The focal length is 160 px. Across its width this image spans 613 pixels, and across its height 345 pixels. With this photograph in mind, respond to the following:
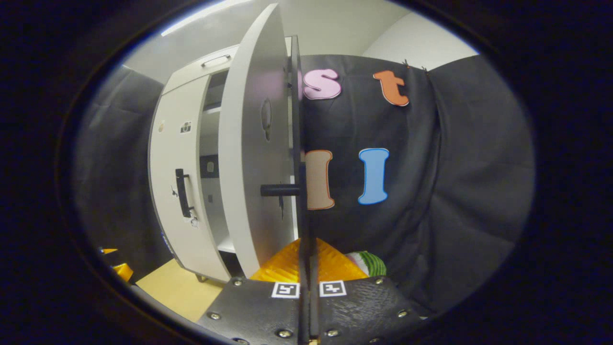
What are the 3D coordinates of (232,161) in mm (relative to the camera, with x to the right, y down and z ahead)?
(-48, -11, 90)

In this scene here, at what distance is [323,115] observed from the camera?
676 mm

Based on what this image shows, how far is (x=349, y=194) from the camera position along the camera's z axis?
0.723m

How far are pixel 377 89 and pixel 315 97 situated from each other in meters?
0.345

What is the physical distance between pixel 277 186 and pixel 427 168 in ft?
2.863

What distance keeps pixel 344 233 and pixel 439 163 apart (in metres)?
0.709

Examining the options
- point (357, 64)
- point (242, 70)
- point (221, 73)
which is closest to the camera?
point (242, 70)

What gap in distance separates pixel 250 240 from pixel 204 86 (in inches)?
17.89

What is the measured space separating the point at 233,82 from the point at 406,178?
830mm

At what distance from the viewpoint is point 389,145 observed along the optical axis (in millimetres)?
669

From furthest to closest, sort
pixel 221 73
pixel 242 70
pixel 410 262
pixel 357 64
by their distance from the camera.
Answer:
pixel 410 262 > pixel 357 64 > pixel 221 73 > pixel 242 70

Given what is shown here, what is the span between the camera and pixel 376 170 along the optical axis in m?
0.693

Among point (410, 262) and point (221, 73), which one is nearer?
point (221, 73)

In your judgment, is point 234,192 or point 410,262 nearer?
point 234,192

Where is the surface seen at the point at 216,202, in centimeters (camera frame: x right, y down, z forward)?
(-46.1, 15.3, 66.6)

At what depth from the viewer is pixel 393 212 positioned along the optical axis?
713 millimetres

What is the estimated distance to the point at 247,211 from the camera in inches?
3.79

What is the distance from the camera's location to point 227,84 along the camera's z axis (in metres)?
0.082

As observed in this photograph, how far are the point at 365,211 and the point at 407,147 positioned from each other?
1.445 feet

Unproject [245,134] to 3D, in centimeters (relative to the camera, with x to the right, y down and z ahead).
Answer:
(-4.3, -3.3, 9.7)

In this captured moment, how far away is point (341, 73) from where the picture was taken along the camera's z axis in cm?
64.0

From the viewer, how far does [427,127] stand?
0.607 meters
